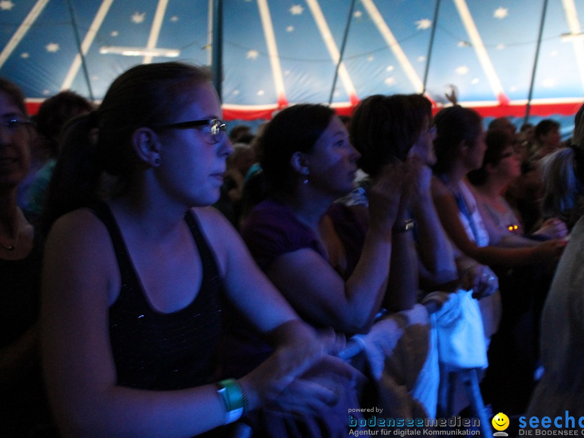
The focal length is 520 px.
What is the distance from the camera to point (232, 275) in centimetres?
123

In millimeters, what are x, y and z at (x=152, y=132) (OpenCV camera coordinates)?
(-294, -182, 1112)

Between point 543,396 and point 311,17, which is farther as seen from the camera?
point 311,17

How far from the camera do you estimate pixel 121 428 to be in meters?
0.89

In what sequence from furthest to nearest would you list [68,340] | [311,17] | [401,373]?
[311,17]
[401,373]
[68,340]

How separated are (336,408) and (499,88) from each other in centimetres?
1036

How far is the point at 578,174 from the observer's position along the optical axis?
4.54 feet

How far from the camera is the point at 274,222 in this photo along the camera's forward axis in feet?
5.28

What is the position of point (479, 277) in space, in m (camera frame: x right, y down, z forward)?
(0.73, 0.23, 2.01)

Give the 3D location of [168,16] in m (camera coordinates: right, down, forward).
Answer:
(-2.09, -3.42, 8.91)

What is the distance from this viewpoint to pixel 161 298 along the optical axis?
1063 millimetres

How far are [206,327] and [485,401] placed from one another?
2.16 metres

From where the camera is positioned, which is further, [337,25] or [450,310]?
[337,25]

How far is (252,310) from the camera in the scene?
4.07 ft

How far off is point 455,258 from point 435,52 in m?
8.61

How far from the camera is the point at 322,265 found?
156 centimetres

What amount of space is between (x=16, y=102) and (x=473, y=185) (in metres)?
2.54

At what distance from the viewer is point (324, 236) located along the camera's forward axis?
1.82 meters

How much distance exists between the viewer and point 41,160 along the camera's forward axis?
1951 millimetres

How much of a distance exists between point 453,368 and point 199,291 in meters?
1.07

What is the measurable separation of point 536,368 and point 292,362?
2.39m

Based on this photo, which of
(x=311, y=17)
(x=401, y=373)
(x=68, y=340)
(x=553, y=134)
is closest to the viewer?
(x=68, y=340)

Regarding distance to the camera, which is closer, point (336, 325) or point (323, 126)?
point (336, 325)
